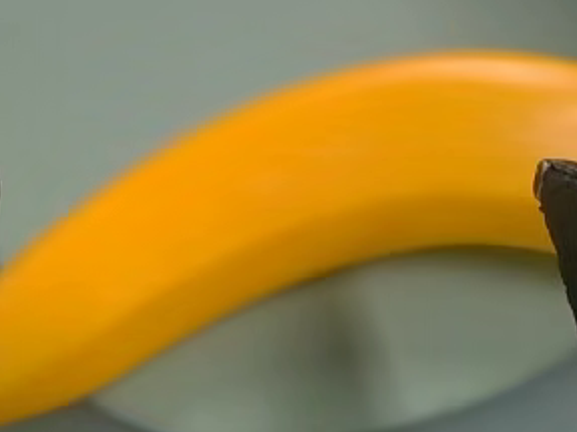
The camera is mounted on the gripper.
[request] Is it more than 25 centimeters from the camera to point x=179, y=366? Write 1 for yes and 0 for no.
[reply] 0
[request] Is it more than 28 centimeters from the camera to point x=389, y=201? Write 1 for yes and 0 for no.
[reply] 0
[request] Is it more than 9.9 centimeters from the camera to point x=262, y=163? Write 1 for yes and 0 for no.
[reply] 1
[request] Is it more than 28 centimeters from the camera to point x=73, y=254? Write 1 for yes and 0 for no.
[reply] 0
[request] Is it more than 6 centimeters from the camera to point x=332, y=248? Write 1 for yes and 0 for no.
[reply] 1
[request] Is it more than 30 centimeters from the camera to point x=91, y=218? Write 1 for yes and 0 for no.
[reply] 0
